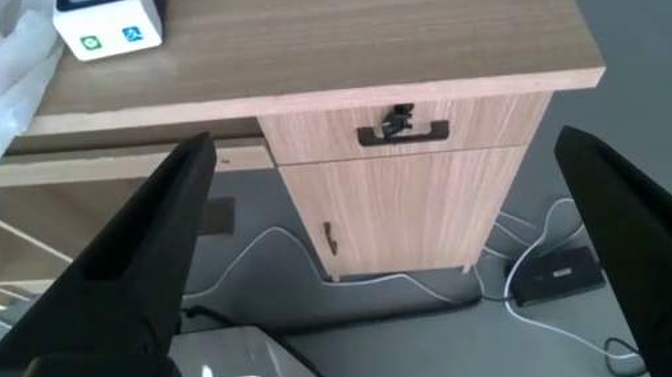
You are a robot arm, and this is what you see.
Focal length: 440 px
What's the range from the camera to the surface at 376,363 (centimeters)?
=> 95.9 cm
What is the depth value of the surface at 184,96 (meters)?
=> 0.436 m
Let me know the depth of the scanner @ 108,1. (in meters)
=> 0.433 m
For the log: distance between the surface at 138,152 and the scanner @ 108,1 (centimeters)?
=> 16.9 cm
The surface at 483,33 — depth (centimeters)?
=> 44.4 cm
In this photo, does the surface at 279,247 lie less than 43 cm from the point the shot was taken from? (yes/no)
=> No
